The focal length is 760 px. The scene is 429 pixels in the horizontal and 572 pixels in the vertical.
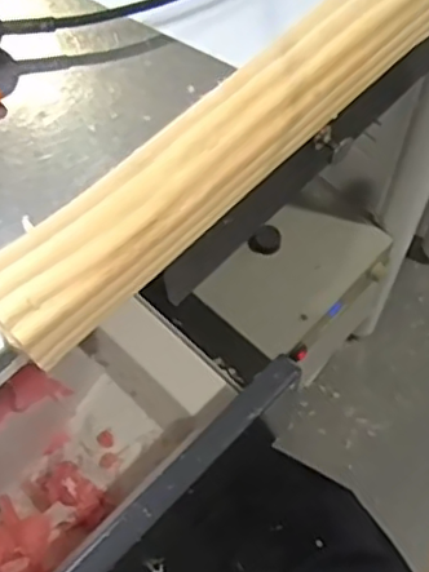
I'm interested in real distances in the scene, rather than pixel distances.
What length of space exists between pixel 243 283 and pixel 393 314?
1.387ft

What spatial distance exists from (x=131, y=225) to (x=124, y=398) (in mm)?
175

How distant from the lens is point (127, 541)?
372 millimetres

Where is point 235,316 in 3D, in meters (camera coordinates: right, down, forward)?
(0.024, 0.034, 0.835)

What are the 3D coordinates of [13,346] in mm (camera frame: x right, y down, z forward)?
(-87, 26, 329)

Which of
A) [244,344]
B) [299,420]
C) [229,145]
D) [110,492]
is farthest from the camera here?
[299,420]

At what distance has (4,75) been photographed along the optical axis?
0.386m

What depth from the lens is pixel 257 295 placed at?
2.768 ft

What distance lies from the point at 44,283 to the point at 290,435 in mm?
807

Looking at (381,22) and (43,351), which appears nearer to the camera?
(43,351)

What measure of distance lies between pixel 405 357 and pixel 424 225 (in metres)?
0.210

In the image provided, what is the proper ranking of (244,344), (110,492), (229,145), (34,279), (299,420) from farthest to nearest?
(299,420), (244,344), (110,492), (229,145), (34,279)

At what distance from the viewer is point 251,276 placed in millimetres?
851

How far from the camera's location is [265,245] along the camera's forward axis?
85.9 centimetres

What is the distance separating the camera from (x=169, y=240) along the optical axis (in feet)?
1.177

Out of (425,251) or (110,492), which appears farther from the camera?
(425,251)

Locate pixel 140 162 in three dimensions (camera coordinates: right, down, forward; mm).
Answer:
(-34, -57, 353)

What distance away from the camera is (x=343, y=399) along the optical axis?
113.4 centimetres

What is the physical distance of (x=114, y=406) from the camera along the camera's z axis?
1.593 feet

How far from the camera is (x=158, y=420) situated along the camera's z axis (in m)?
0.483

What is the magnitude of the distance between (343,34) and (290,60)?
33 mm

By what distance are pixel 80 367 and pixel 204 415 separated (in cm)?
9.5
